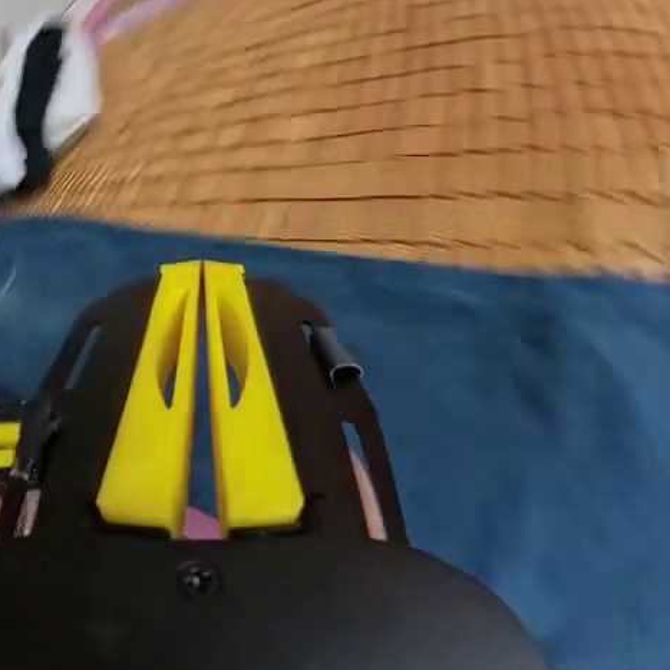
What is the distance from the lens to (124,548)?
47mm

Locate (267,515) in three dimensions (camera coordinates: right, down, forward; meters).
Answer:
(-0.009, 0.030, 0.064)

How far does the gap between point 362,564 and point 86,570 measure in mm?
38

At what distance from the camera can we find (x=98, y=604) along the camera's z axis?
41 millimetres

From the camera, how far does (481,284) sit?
32.7cm

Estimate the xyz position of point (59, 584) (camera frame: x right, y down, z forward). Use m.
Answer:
(-0.033, 0.036, 0.040)

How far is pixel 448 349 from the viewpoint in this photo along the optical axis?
1.040ft

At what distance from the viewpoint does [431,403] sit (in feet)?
1.003

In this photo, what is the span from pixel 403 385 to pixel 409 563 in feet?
0.852

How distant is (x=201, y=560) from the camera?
1.96 inches

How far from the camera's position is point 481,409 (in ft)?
0.975

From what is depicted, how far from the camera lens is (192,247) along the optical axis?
0.429 metres

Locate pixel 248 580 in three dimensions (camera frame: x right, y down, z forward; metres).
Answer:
(-0.009, 0.034, 0.050)

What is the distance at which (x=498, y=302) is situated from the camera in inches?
12.54
